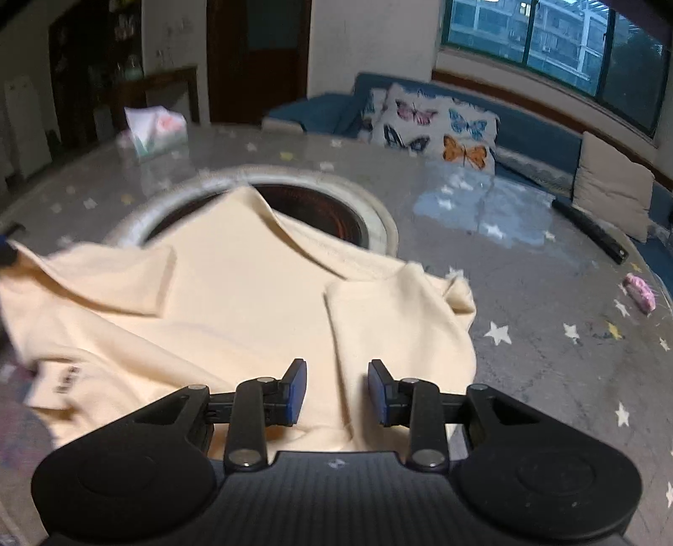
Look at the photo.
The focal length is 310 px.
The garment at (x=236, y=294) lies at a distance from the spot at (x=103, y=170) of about 484 millimetres.
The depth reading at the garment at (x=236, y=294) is 234 millimetres.
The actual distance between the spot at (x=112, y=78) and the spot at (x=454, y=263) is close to 2914 millimetres.
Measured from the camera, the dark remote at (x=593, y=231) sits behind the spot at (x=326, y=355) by 181 millimetres.
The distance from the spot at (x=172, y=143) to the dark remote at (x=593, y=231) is 764 millimetres.
